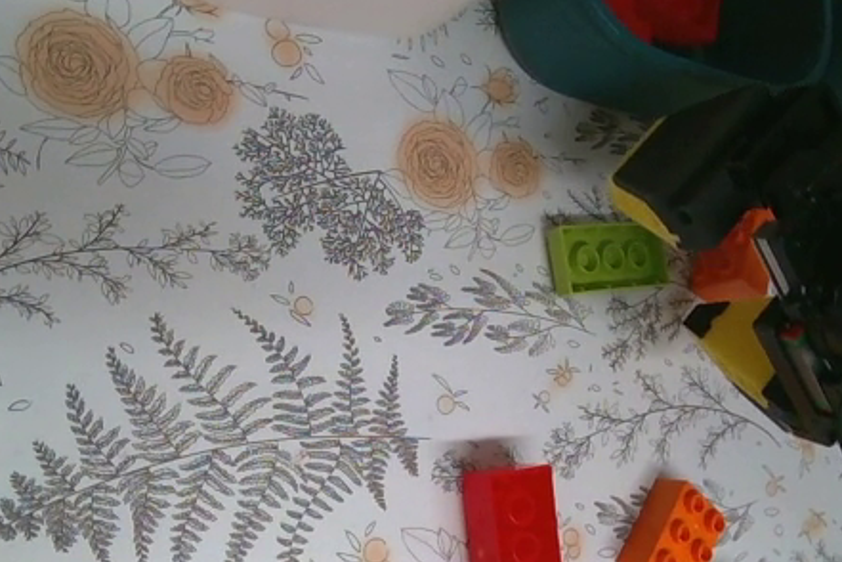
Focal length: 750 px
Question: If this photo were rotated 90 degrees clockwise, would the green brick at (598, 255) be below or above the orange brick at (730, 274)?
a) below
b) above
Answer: b) above

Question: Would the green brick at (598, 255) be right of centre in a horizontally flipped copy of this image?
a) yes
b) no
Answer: b) no

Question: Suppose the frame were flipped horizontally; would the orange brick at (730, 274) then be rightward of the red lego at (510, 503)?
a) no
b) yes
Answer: a) no

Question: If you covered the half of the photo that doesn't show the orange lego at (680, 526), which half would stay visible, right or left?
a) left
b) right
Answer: b) right

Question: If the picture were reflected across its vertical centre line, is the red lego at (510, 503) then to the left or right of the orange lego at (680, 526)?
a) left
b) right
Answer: b) right

